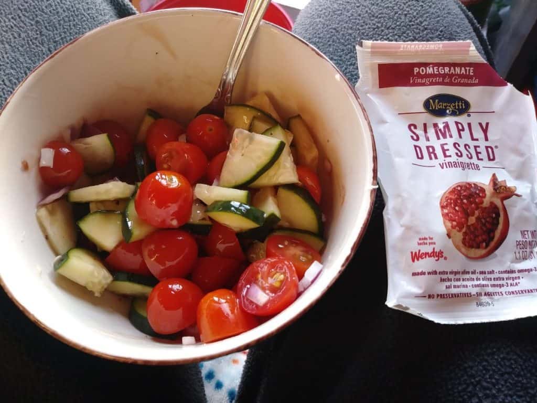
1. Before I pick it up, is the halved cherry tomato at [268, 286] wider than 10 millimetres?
yes
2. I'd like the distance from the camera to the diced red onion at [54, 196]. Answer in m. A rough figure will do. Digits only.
0.27
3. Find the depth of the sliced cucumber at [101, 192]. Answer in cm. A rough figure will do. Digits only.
27
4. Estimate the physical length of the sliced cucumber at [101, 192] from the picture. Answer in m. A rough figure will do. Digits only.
0.03
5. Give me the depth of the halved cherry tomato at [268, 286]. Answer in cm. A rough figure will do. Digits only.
25
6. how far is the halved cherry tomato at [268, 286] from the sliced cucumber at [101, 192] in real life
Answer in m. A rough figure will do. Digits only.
0.08
